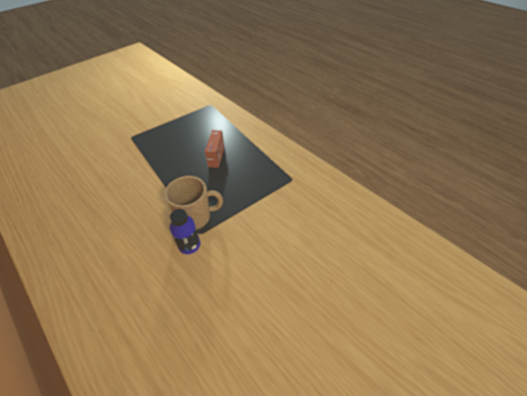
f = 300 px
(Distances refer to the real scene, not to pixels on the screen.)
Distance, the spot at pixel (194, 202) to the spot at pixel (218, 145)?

~21.0 centimetres

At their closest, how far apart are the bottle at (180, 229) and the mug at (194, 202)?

~0.6 centimetres

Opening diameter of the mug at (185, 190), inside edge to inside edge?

~7.1 centimetres

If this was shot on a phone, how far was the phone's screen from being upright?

~51 degrees

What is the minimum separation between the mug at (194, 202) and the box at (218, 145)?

~11.4 centimetres

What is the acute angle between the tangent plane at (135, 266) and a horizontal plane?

~0 degrees

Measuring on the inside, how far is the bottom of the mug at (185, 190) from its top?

~8.4 centimetres

